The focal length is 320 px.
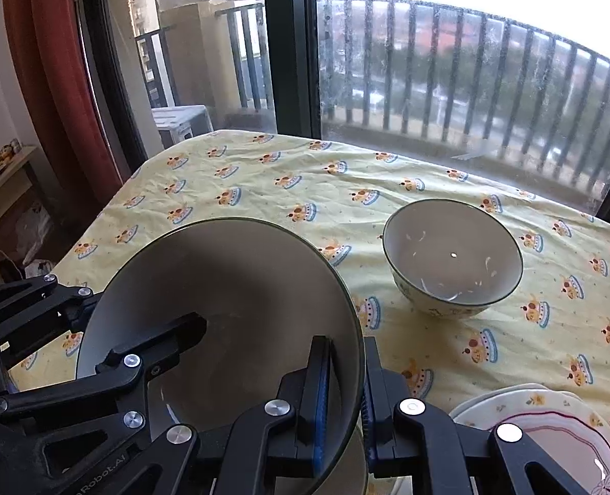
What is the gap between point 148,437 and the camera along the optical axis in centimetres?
7.8

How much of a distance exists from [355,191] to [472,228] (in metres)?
0.175

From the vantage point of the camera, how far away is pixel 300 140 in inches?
20.16

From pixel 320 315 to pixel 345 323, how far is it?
0.017 meters

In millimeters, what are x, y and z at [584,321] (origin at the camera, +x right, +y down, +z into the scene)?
(293, 75, 228)

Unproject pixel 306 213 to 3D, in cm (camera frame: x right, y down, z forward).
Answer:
(0.2, -4.1, 37.7)

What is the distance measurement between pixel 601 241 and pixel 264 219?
477 millimetres

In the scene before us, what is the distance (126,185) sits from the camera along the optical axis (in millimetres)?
467

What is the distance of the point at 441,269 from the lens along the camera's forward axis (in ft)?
0.874

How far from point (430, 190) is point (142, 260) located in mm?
364

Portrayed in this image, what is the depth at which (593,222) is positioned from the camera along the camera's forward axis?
325 mm

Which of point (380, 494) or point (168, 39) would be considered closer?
point (380, 494)

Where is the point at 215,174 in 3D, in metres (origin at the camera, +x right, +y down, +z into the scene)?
(-0.140, -0.113, 0.467)

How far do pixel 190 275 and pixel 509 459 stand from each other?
0.141 meters

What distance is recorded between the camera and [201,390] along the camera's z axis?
13.4cm

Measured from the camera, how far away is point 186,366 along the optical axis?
0.453 feet

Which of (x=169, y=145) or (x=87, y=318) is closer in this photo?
(x=87, y=318)

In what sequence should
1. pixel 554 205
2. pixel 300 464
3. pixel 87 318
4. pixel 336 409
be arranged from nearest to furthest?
pixel 300 464
pixel 336 409
pixel 87 318
pixel 554 205

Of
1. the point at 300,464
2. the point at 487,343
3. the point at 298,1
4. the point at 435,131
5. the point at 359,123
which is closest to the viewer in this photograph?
the point at 300,464

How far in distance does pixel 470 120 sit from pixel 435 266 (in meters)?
0.413

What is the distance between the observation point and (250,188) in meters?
0.423

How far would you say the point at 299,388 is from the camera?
0.085m

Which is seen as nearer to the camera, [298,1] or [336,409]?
[336,409]
